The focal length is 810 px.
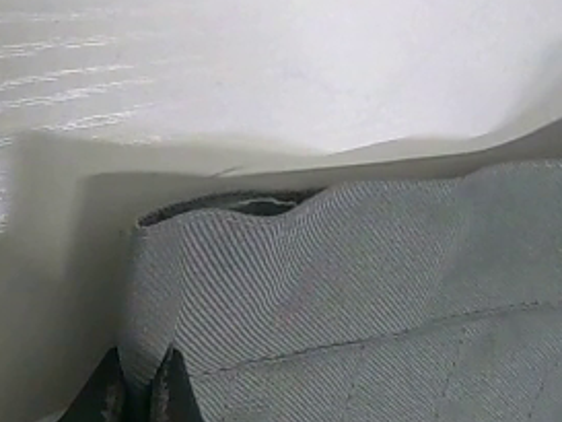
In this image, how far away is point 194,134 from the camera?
0.14 m

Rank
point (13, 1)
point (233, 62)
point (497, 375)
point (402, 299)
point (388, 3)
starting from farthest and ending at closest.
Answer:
point (497, 375) → point (402, 299) → point (388, 3) → point (233, 62) → point (13, 1)

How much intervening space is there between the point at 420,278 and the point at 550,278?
6.9 cm

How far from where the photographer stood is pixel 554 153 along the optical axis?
9.91 inches

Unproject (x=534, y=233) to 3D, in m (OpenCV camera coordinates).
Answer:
(0.069, 0.007, 0.234)

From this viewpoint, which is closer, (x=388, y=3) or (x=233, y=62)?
(x=233, y=62)

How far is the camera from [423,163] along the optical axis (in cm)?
20.0

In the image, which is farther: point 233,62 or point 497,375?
point 497,375

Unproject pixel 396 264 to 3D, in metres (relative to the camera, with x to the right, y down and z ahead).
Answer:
(0.026, 0.013, 0.190)

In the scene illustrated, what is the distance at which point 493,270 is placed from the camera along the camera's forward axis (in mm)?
225

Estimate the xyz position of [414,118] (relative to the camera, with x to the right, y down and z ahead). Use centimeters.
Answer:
(3.0, -2.1, 19.0)

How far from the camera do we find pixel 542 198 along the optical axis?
23.0 centimetres

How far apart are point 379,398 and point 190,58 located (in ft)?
0.36

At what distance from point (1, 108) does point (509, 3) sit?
13.3 centimetres

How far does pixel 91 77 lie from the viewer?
0.12 meters

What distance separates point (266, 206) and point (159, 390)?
5.0 centimetres

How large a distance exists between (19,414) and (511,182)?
5.47 inches

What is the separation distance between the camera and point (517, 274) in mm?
236

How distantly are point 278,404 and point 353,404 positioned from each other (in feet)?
0.09

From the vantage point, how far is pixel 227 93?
143 millimetres

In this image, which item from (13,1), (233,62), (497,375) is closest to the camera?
(13,1)

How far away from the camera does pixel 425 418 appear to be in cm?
22.8
